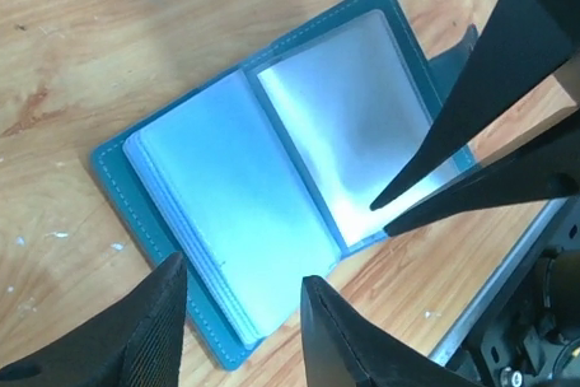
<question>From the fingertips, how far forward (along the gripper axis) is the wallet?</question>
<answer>7.3 centimetres</answer>
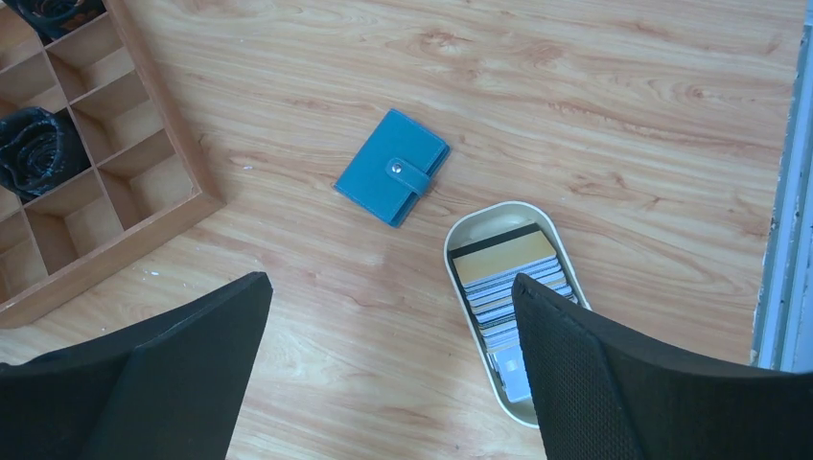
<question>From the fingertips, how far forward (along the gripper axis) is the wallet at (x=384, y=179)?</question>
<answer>22.3 centimetres</answer>
